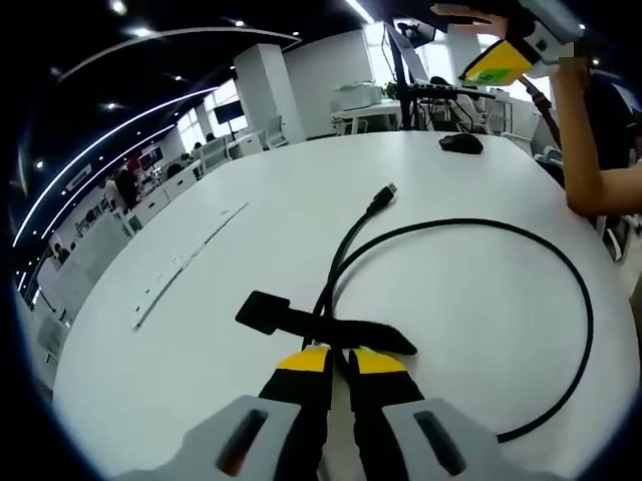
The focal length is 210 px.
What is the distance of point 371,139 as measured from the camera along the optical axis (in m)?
0.527

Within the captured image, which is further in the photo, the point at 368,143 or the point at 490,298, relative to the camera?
the point at 368,143

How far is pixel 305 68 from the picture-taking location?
10.938ft

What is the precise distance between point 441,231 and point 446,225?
0.46 inches

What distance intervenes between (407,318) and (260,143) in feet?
10.500

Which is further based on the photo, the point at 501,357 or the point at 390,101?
the point at 390,101

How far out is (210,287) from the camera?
204 mm

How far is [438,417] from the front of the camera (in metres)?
0.045

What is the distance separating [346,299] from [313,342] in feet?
0.137

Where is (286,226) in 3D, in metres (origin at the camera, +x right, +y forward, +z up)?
(-0.064, 0.260, 0.026)

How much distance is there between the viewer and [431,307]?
134mm

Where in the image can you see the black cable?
(479, 221)

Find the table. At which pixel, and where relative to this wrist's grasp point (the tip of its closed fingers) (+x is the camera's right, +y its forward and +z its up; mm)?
(251,251), offset (-100, 114, 47)

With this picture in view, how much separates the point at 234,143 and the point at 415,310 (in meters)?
2.951

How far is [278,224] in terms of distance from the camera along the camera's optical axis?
0.270 m

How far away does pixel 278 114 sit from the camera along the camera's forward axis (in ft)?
10.491

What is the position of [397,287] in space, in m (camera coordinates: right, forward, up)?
(0.046, 0.155, -0.030)

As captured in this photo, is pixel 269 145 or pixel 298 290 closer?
pixel 298 290

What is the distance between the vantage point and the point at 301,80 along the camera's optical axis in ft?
11.555
